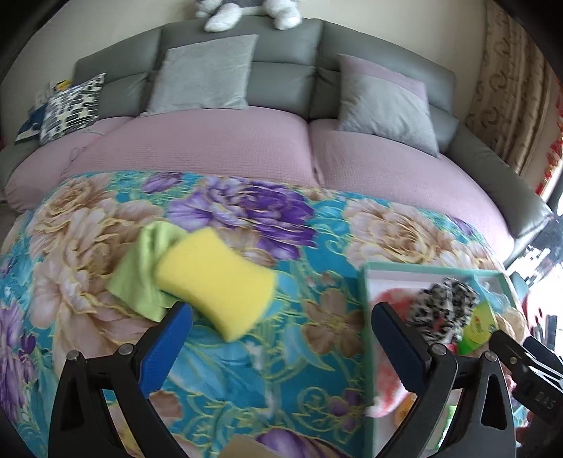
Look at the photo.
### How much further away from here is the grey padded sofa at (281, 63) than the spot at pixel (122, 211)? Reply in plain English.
The offset in depth of the grey padded sofa at (281, 63) relative to the spot at pixel (122, 211) is 0.41 metres.

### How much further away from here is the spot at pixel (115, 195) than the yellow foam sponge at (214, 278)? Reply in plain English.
The offset in depth of the spot at pixel (115, 195) relative to the yellow foam sponge at (214, 278) is 0.11 metres.

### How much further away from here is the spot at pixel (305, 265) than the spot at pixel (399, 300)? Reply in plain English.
The offset in depth of the spot at pixel (305, 265) relative to the spot at pixel (399, 300) is 0.06 metres.

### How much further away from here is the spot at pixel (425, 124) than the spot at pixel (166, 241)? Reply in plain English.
The offset in depth of the spot at pixel (425, 124) relative to the spot at pixel (166, 241) is 0.40 metres.

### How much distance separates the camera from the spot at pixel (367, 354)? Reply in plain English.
Looking through the camera, the spot at pixel (367, 354) is about 0.17 metres away.

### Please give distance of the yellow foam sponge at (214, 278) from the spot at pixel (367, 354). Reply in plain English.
Measured point to point, the yellow foam sponge at (214, 278) and the spot at pixel (367, 354) are 0.15 metres apart.

